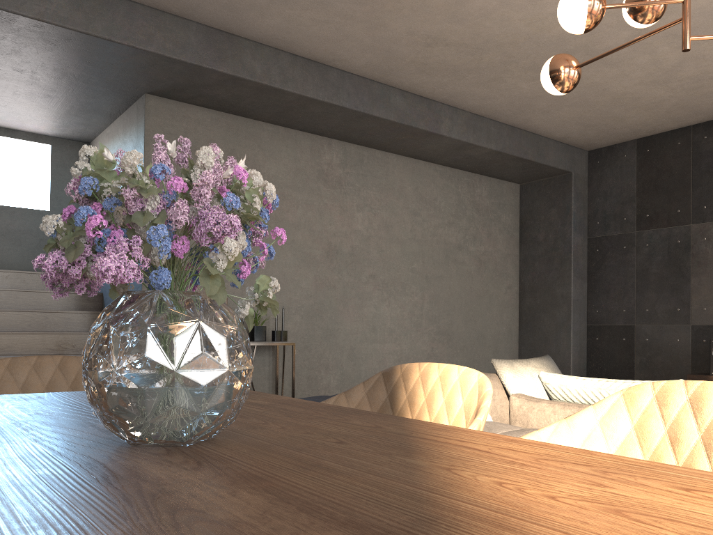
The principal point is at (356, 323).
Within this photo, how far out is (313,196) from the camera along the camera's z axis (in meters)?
5.75

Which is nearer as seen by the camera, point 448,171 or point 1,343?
point 1,343

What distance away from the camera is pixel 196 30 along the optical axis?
14.0 ft

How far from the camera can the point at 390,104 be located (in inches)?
211

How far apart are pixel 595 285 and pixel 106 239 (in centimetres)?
708

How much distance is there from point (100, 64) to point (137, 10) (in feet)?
1.63

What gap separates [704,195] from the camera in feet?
20.2

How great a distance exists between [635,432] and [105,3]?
13.6 feet

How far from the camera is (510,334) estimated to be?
7.48 meters

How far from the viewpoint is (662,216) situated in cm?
648

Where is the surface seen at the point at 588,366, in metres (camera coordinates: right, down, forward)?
(2.69, 0.49, 7.14)

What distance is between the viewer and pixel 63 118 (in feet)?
17.8

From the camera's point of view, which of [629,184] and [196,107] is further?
[629,184]

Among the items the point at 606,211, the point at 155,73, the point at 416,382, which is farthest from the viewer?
the point at 606,211

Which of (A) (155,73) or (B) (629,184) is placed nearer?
(A) (155,73)

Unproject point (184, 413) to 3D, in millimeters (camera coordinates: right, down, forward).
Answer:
(-202, 106, 725)

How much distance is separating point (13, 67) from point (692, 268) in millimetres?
6253

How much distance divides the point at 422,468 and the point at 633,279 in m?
6.78

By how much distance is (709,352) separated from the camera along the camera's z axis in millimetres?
6087

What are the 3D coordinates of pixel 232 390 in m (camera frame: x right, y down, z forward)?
(-0.15, 0.08, 0.77)

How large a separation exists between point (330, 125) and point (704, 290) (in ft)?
13.2

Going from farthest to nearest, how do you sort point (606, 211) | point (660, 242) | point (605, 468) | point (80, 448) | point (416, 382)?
point (606, 211), point (660, 242), point (416, 382), point (80, 448), point (605, 468)

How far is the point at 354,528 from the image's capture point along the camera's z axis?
0.45 m
